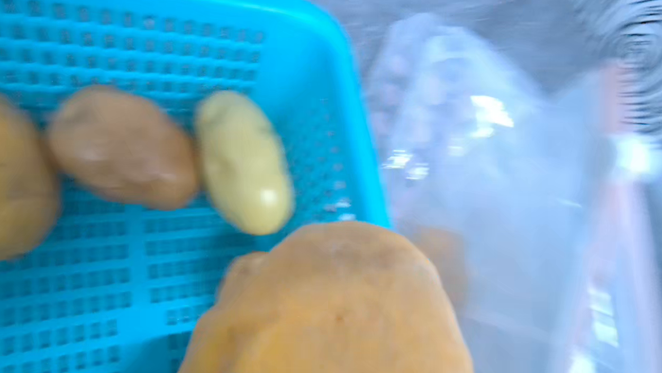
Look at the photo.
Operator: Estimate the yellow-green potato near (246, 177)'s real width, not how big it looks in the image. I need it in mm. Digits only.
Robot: 54
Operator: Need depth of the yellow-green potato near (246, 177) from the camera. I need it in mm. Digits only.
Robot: 223
